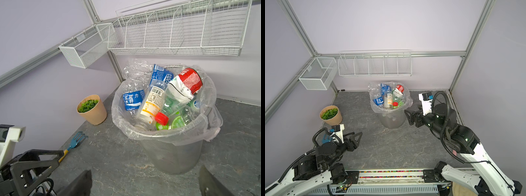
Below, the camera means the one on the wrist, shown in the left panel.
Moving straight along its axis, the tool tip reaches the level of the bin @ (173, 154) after 0.187 m.
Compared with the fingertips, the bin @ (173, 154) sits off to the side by 0.080 m right.
